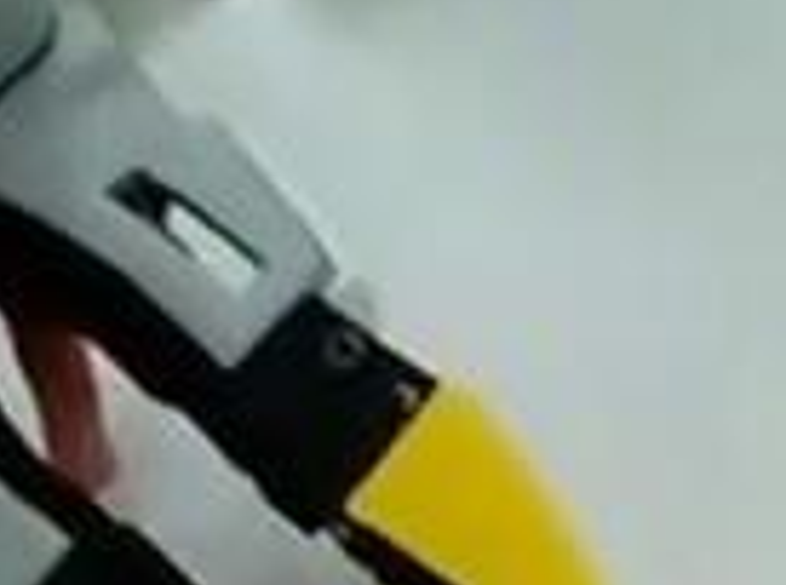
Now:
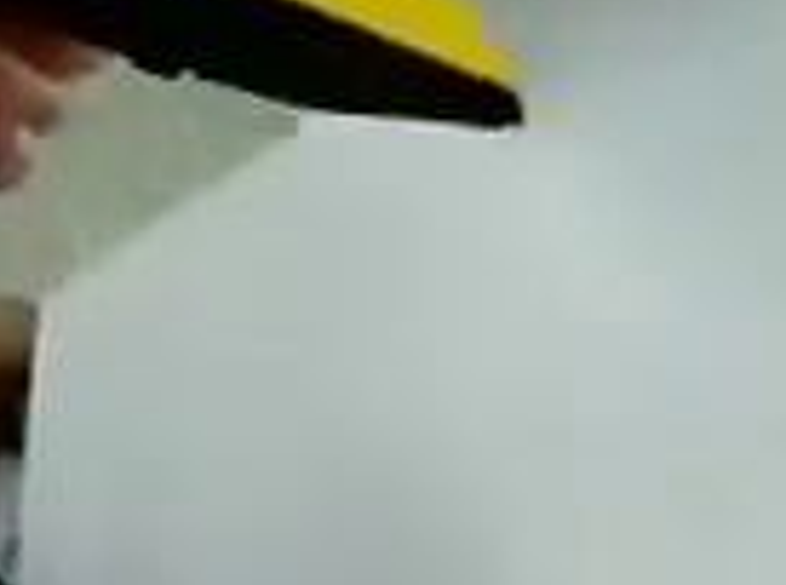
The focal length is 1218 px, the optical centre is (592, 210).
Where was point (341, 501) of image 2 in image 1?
hidden
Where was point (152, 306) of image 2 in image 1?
hidden
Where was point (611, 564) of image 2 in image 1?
hidden
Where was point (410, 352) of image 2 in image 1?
hidden
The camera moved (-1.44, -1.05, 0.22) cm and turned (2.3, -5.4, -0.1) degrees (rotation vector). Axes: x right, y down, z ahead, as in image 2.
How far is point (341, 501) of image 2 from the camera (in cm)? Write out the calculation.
Match in image 1: hidden, so can't triangulate
Depth by eye ≈ 29.2 cm
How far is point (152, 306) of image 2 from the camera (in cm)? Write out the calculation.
Match in image 1: hidden, so can't triangulate
Depth by eye ≈ 44.8 cm
